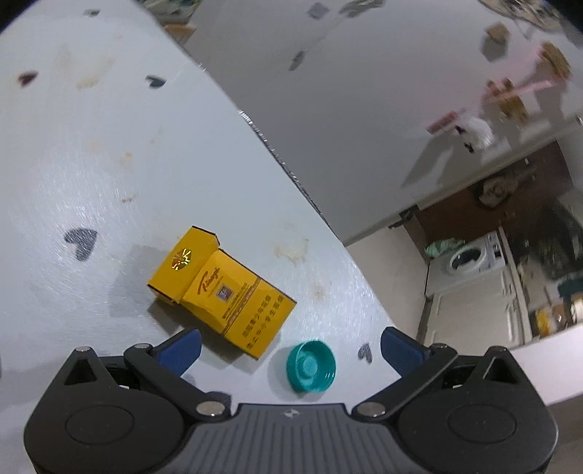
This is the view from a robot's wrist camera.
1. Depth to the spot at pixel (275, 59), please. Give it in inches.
That's 28.4 in.
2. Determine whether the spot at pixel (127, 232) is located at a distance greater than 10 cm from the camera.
Yes
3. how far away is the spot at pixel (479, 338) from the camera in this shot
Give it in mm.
That's 1408 mm.
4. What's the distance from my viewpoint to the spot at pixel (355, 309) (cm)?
33.2 cm.
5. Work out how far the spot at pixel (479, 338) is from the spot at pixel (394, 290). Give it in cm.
Around 76.6 cm.
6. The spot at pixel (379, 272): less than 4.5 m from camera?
Yes
